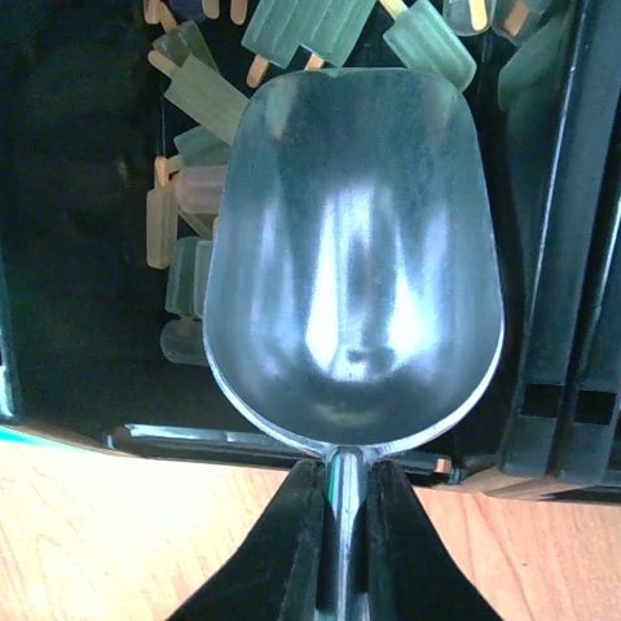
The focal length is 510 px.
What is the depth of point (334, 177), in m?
0.11
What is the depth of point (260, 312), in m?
0.10
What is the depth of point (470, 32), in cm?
14.2
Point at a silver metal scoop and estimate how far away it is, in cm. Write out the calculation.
Pixel: (356, 309)
Opposite edges: (205, 343), (501, 343)
Span in pixels = 501 - 205 = 296 px
Real span ~ 5.7 cm
Distance from the camera = focal length * real span / span in pixels = 510 * 5.7 / 296 = 9.8 cm
